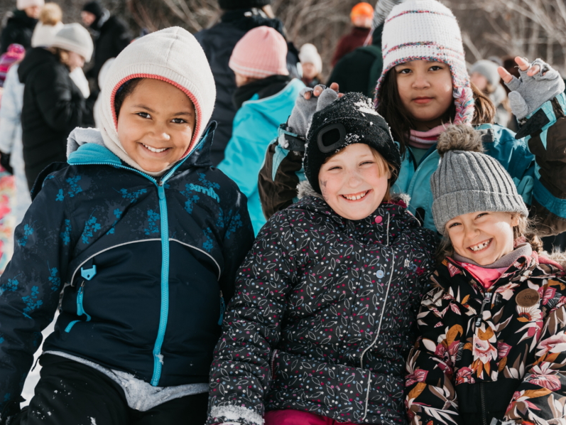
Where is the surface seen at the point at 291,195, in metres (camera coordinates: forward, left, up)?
(2.35, -0.04, 0.07)

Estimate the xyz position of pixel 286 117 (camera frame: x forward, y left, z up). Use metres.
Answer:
(3.14, -0.02, 0.56)

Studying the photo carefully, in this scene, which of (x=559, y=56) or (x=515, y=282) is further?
(x=559, y=56)

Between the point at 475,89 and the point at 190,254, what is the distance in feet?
4.96

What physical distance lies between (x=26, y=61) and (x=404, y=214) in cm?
363

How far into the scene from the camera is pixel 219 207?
2.05 meters

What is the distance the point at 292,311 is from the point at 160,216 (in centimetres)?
58

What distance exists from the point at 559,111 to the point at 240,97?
1.94 metres

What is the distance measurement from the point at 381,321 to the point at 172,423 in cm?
77

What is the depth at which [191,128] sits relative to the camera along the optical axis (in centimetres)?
205

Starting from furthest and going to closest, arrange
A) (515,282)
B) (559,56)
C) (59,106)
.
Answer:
(559,56) > (59,106) > (515,282)

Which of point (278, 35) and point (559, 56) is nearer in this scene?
point (278, 35)

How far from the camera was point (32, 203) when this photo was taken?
6.14ft

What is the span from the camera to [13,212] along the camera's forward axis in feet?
18.7

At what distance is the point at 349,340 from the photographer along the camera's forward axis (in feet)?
5.98

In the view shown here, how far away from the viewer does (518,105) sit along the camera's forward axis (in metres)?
2.00

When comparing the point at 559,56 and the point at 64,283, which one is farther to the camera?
the point at 559,56

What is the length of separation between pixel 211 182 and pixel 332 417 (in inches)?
38.0

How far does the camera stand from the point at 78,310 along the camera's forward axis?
1.87 metres

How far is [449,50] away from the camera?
7.55 ft

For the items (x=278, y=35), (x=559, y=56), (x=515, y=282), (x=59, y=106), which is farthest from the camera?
(x=559, y=56)

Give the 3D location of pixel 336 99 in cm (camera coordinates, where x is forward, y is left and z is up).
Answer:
(212, -22, 45)

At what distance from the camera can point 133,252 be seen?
6.11ft
